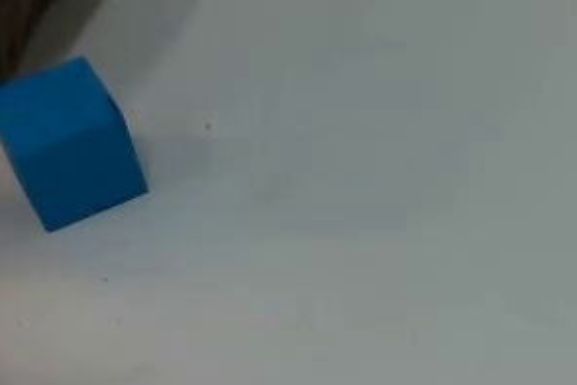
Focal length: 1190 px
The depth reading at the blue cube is 52.3 centimeters.
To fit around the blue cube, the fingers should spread 5.0 centimeters.
